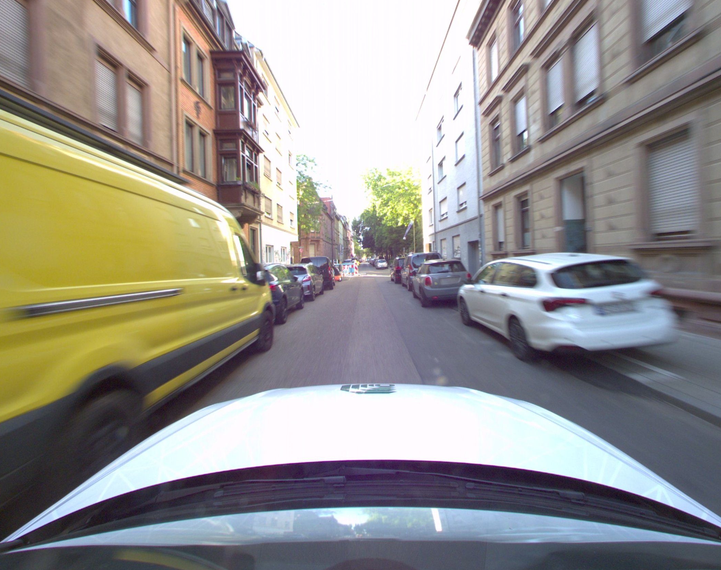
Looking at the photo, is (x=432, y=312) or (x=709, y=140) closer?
(x=709, y=140)

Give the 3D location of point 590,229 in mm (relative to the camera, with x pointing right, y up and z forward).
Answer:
(5653, 1360, 8030)

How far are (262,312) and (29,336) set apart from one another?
12.6 feet

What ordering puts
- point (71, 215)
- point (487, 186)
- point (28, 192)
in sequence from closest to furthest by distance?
point (28, 192) < point (71, 215) < point (487, 186)

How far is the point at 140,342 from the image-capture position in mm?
2654

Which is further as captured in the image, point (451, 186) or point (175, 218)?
point (451, 186)

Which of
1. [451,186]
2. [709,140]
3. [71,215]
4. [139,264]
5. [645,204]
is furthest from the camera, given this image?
[451,186]

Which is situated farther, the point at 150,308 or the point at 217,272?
the point at 217,272

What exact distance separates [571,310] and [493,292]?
61.8 inches

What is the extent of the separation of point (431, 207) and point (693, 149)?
22156mm

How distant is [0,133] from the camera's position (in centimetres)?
171

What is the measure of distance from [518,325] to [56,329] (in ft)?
16.6

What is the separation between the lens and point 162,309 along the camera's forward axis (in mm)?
2953

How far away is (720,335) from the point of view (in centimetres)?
520

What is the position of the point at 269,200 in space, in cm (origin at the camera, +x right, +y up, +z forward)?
(-634, 590, 2285)

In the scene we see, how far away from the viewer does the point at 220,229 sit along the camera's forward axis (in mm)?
4313

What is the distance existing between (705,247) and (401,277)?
14.7 m

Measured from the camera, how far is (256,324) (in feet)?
17.5

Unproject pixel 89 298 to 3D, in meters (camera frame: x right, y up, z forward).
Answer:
(-1.74, -0.08, 2.17)

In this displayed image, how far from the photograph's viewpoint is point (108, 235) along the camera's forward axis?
2.38 metres

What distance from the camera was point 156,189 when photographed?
298cm

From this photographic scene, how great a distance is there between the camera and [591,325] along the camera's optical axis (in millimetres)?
4199

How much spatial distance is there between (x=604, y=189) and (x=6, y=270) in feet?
31.8
